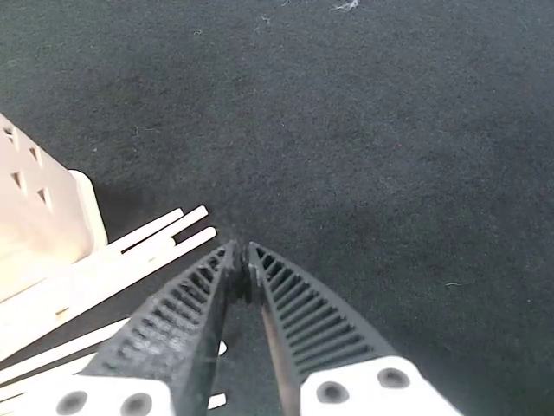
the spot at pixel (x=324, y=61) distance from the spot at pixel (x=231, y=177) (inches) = 3.6
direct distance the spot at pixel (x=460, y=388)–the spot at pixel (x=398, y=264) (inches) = 2.2
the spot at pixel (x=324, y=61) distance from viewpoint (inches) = 9.4
